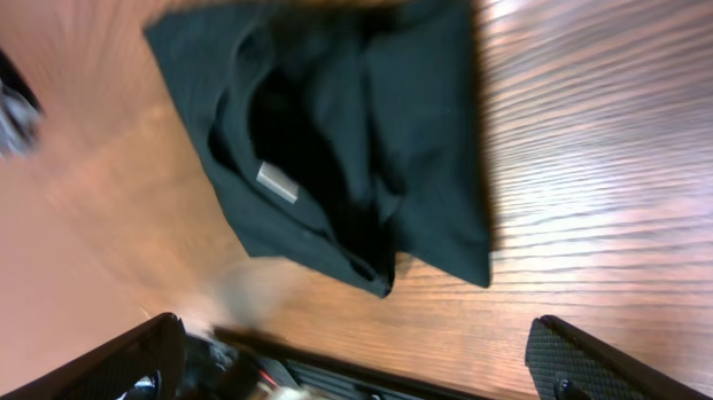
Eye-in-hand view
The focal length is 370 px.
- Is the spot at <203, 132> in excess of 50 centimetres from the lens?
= No
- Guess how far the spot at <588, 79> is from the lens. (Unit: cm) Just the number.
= 16
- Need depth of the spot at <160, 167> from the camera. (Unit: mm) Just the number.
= 448
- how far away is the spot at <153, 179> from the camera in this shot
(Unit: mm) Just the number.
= 479
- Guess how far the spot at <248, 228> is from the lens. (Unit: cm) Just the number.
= 30
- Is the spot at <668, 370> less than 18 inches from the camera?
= Yes
